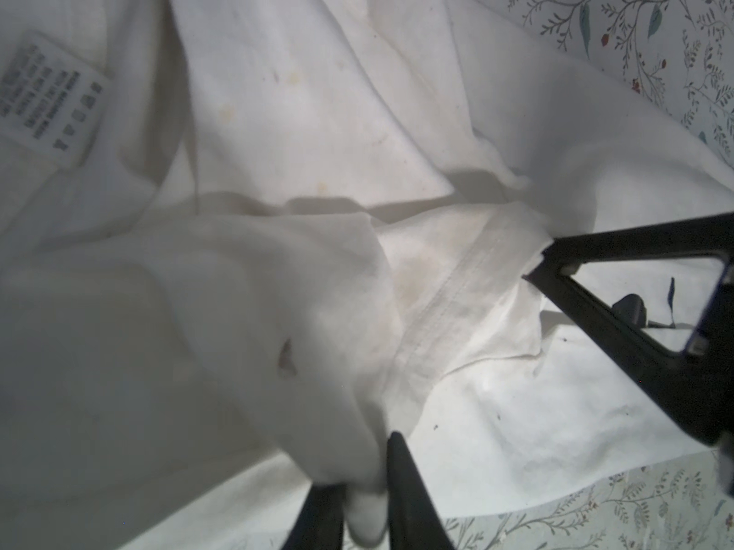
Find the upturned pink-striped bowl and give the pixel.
The camera can't see the upturned pink-striped bowl from here.

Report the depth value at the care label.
9.3 centimeters

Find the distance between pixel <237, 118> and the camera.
9.2 centimeters

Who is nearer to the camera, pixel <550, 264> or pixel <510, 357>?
Pixel <550, 264>

